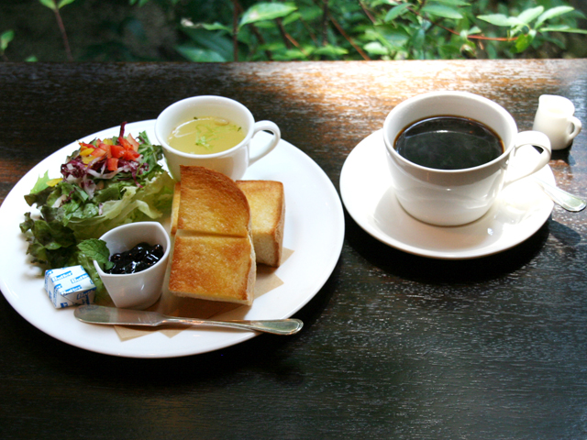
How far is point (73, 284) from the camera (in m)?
0.57
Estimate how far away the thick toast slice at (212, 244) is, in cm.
58.3
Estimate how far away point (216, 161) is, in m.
0.67
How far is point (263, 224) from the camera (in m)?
0.62
